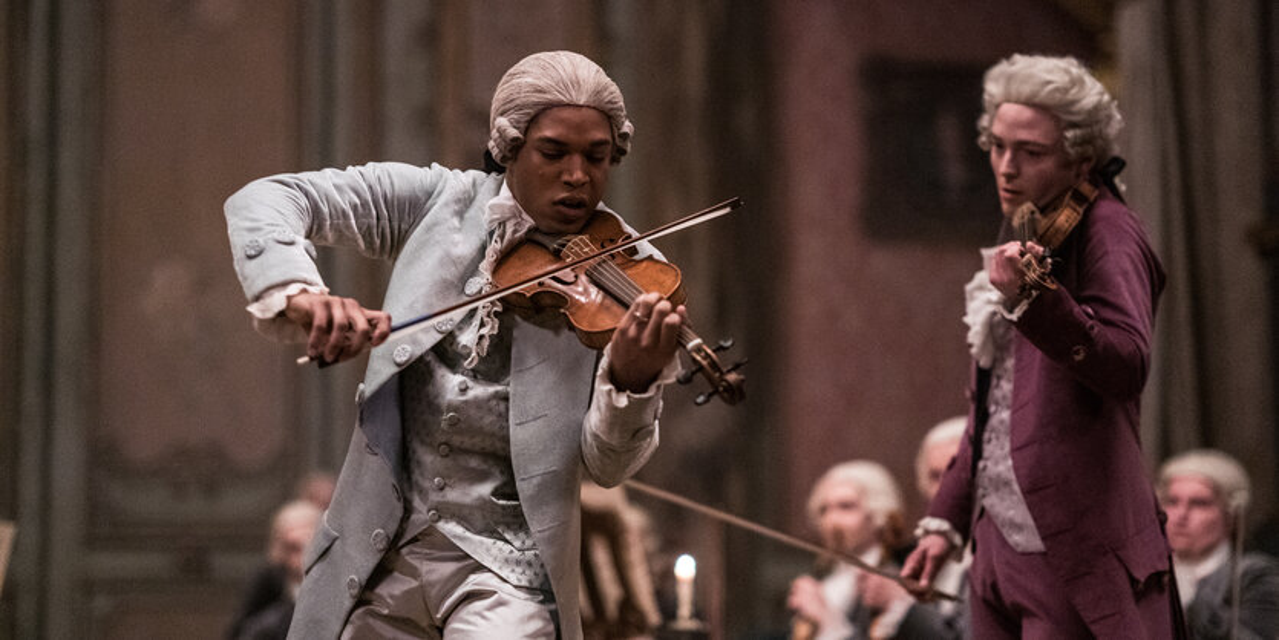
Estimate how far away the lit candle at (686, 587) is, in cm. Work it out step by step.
Endpoints: (685, 553), (685, 622)
Real size ~ 16.0 cm
Size in pixels = 622 - 553 = 69 px
Focal length ~ 3480 px
Distance from the camera = focal length * real size / size in pixels = 3480 * 16.0 / 69 = 807.0 cm
